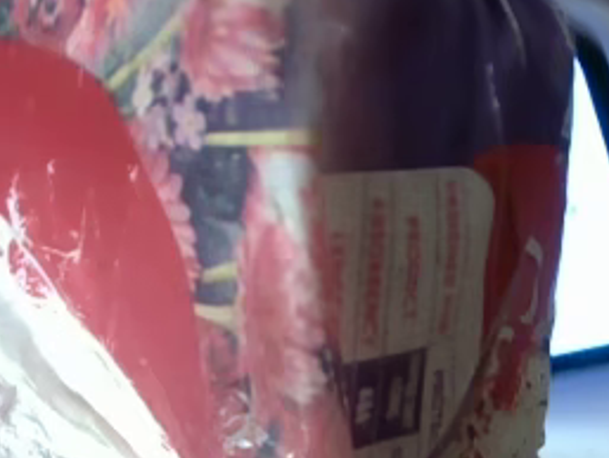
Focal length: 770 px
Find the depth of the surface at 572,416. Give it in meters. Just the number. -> 0.183
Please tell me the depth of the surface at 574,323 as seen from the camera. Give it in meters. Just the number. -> 0.185
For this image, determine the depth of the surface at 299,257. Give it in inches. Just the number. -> 2.8
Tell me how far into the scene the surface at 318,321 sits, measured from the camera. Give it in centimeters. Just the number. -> 7.0
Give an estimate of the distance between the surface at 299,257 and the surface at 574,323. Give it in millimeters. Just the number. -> 134
